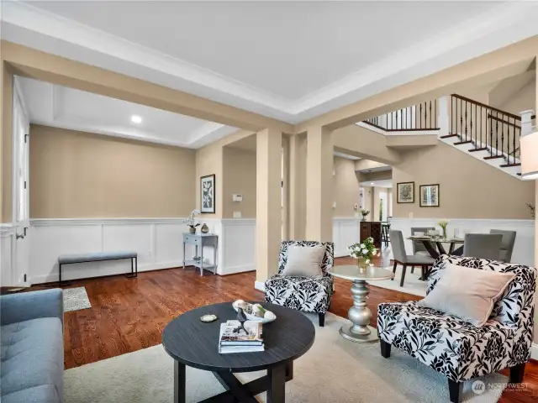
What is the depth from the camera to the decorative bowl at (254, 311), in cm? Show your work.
Edges: (232, 306), (276, 317)
Real span across the line of sight ≈ 31.3 cm
Span in pixels = √((276 − 232)² + (317 − 306)²) = 45 px
Focal length ≈ 290 px
Depth = focal length × real span ÷ span in pixels = 290 × 31.3 ÷ 45 = 201.7 cm
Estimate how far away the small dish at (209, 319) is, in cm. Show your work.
Edges: (199, 318), (217, 318)
Real span across the line of sight ≈ 12.6 cm
Span in pixels = 217 − 199 = 18 px
Depth = focal length × real span ÷ span in pixels = 290 × 12.6 ÷ 18 = 203.0 cm
